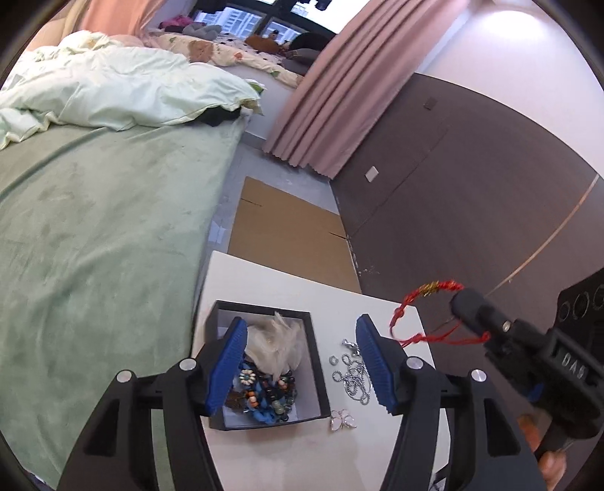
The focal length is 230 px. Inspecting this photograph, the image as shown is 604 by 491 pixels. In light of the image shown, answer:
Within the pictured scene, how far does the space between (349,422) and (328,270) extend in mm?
930

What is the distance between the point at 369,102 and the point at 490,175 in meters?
1.009

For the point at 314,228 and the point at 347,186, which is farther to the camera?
the point at 347,186

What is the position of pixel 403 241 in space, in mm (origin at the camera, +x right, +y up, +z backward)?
(482, 83, -1022)

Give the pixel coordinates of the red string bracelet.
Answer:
(422, 306)

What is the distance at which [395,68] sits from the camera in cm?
106.9

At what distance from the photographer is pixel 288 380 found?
0.218 metres

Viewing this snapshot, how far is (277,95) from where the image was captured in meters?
1.310

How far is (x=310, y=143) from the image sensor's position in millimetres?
1491

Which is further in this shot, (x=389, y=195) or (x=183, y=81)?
(x=389, y=195)

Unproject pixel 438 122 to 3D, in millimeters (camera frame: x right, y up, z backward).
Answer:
(740, 734, -931)

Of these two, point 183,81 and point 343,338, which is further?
point 183,81

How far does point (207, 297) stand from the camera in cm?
26.1

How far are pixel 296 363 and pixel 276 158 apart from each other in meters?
1.703

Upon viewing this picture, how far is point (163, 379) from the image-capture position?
0.064m

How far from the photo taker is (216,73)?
543 mm

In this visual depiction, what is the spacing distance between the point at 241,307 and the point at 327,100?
1.524 meters

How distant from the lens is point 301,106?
1295 millimetres
